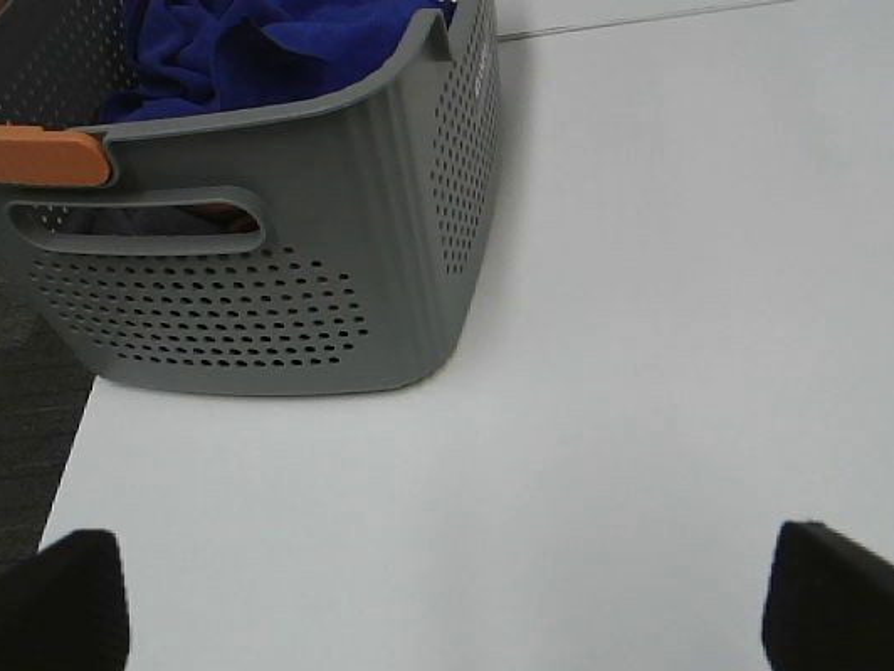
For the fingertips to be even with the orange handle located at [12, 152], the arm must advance 24.3 cm.
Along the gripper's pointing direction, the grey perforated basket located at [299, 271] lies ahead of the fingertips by 28.1 cm.
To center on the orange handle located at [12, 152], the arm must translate left.
